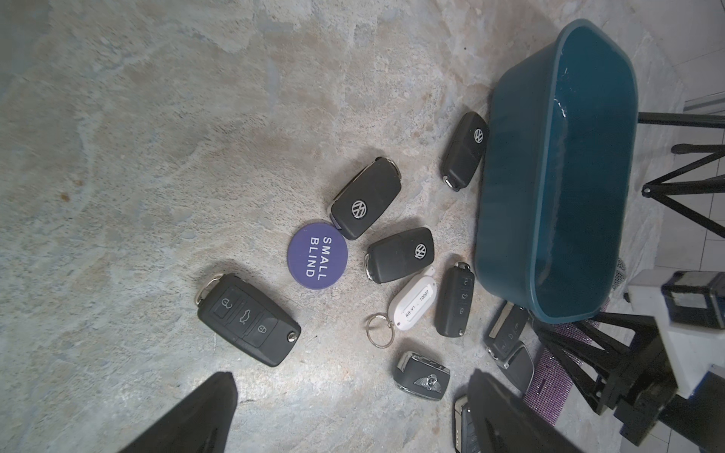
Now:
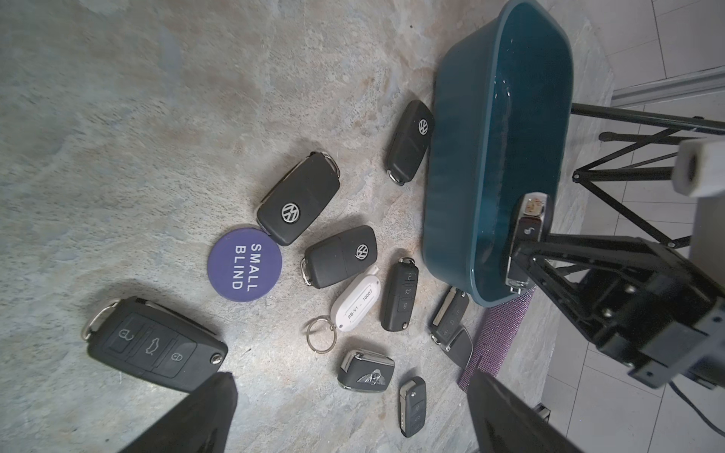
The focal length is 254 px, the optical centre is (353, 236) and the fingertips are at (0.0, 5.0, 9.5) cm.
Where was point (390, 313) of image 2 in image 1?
[446, 318]
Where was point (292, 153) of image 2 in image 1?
[360, 159]
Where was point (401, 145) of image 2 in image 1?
[457, 152]
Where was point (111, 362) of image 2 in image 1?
[214, 326]
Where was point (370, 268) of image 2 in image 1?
[427, 269]
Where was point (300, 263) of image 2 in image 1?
[363, 259]
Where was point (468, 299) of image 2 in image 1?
[526, 314]
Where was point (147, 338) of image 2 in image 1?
[241, 308]
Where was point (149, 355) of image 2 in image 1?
[242, 324]
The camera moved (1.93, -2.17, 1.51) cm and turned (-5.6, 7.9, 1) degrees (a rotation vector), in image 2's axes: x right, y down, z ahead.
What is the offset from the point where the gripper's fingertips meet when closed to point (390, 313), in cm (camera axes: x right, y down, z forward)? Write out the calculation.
Match in image 1: (446, 318)
Lens distortion: small
With the camera's turn undone = (446, 318) rotated by (5.6, -7.9, -1) degrees = (407, 287)
Disparity in y = 287 - 313 = -26 px
Pixels from centre = 287 - 236 = 51 px
Depth = (focal length × move down - pixels from centre × move ahead) / disparity = (254 × (-2.17) - 51 × 1.51) / (-26) = (-551.18 - 77.01) / (-26) = -628.19 / (-26) = 24.2 cm
Right of the camera ≈ 3.6 cm
Down from the camera ≈ 6.9 cm
From the fingertips = (right, down, depth) - fingertips = (3.6, 6.9, 24.2) - (0.0, 5.0, 9.5) = (3.6, 1.9, 14.7) cm
Between the fingers? no
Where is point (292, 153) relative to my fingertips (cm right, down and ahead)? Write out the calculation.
Match in image 1: (360, 159)
Lens distortion: small
With the camera's turn undone = (360, 159) rotated by (5.6, -7.9, -1) degrees = (323, 131)
Disparity in x = 323 - 292 = 31 px
Pixels from centre = 323 - 353 = -30 px
Depth = (focal length × move right - pixels from centre × move ahead) / disparity = (254 × 1.93 - (-30) × 1.51) / 31 = (490.22 - (-45.3)) / 31 = 535.52 / 31 = 17.3 cm
Right of the camera ≈ -4.1 cm
Down from the camera ≈ -5.3 cm
From the fingertips = (right, down, depth) - fingertips = (-4.1, -5.3, 17.3) - (0.0, 5.0, 9.5) = (-4.1, -10.3, 7.8) cm
Between the fingers? no
